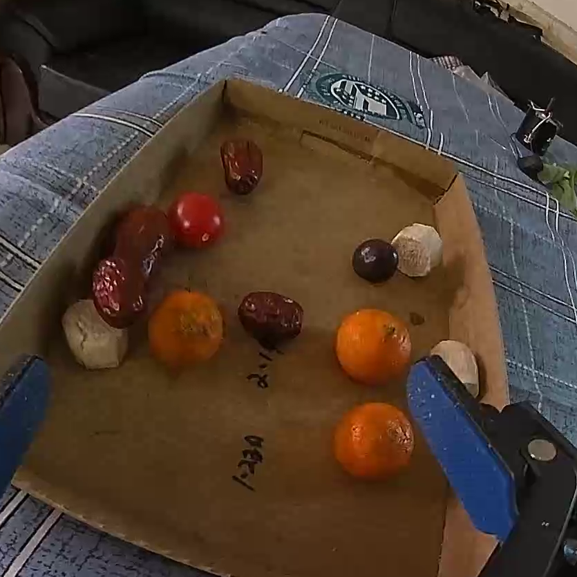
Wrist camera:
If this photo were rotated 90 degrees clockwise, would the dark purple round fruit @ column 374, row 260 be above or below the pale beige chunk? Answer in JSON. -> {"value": "below"}
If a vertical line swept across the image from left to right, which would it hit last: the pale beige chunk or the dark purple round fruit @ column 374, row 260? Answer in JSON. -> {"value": "the dark purple round fruit"}
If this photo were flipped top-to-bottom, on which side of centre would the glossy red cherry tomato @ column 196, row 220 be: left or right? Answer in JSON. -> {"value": "left"}
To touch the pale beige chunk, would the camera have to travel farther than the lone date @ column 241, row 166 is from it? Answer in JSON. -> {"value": "no"}
